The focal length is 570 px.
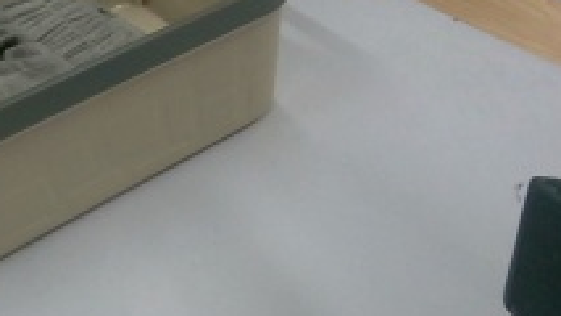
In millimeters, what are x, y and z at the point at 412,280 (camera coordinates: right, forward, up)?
(59, 270, -56)

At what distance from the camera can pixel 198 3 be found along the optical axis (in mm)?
392

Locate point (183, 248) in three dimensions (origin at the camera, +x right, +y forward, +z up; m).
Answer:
(-0.049, 0.279, -0.045)

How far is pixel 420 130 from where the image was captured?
34.4 cm

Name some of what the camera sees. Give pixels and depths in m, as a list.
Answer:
- beige basket [127,96]: 0.260 m

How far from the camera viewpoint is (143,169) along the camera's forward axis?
0.299 metres

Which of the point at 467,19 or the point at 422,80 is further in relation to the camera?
the point at 467,19

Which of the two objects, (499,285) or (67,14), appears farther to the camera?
(67,14)

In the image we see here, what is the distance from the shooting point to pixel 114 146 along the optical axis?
0.273 meters

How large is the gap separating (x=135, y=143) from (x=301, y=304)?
0.112 m

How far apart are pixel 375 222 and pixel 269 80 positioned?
0.100 meters

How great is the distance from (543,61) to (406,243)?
17.6 centimetres

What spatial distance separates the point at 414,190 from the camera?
311 millimetres

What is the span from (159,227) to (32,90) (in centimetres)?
10.0

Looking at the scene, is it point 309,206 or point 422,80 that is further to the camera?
point 422,80

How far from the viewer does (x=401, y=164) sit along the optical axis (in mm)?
324

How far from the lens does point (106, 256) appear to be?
10.78 inches

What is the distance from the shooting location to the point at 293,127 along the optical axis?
34.6cm
